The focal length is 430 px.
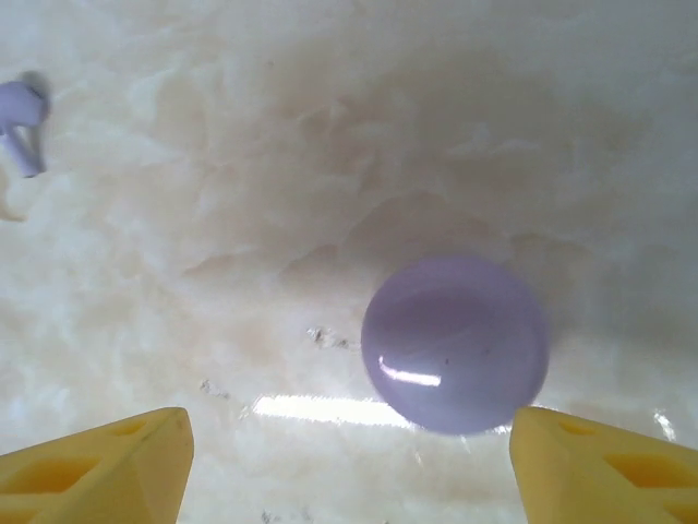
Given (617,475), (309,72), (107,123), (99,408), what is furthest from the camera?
(99,408)

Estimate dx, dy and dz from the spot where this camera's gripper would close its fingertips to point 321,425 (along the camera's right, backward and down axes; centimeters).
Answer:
(-1.0, -5.3, 1.9)

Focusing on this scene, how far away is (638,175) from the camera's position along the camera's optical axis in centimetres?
10.6

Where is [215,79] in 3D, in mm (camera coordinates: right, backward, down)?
(-43, -137, -60)

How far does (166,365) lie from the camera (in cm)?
16.3

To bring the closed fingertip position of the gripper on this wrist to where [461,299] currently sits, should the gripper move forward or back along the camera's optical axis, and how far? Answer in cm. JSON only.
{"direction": "forward", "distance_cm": 2.8}

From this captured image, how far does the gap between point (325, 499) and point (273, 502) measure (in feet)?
0.072

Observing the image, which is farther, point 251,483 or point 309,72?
point 251,483

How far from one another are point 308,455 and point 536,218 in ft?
0.355

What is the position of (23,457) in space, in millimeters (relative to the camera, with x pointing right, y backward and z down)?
(-53, -70, 31)

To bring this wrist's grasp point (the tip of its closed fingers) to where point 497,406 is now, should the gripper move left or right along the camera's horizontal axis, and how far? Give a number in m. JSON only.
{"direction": "right", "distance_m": 0.038}

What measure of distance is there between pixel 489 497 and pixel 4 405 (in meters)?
0.213

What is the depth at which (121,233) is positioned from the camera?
0.159 metres

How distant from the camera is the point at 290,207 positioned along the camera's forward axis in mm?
136

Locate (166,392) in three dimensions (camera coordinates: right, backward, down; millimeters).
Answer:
(-71, -165, 49)

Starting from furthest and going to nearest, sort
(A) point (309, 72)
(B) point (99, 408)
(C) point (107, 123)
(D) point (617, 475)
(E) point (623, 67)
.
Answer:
(B) point (99, 408) → (C) point (107, 123) → (A) point (309, 72) → (E) point (623, 67) → (D) point (617, 475)

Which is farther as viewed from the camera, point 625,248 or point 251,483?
point 251,483

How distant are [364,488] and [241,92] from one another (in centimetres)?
13.7

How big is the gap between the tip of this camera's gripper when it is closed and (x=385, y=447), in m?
0.054

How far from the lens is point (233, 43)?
133 millimetres

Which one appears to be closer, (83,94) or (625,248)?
(625,248)

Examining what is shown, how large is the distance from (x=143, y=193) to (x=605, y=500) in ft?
0.511

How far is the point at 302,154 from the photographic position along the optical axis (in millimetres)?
132

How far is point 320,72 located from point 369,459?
124 mm

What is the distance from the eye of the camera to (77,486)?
62mm

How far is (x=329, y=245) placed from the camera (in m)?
0.134

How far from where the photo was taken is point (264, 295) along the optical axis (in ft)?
0.475
